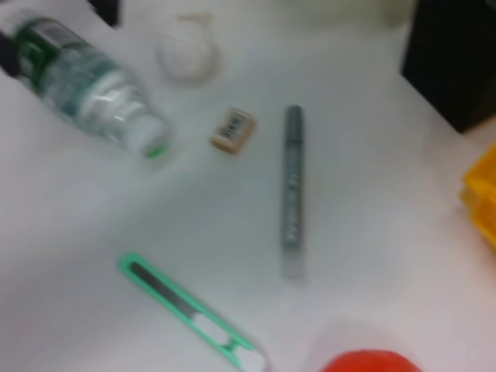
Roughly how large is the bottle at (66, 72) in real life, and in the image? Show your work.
Actual size ≈ 16.5 cm
Edge pixels: (5, 24), (165, 150)
Size in pixels = sqrt((165 - 5)^2 + (150 - 24)^2) = 204 px
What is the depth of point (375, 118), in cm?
35.2
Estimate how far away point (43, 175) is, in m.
0.377
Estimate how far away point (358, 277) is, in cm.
30.5
